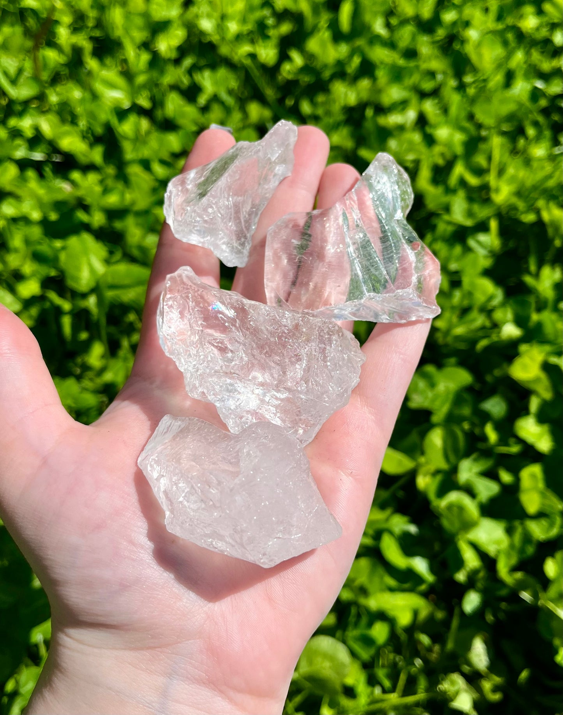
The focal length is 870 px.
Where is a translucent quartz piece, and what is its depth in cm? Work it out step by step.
Pixel: (256, 357)
Edges: (159, 311), (348, 398)
Apparent size = √((348 − 159)² + (398 − 311)²) = 208 px
Real size ≈ 6.3 cm
Distance from the camera = focal length × real size ÷ apparent size = 870 × 6.3 ÷ 208 = 26.4 cm
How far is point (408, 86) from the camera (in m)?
0.340
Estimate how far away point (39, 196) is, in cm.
30.1
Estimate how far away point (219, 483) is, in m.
0.242
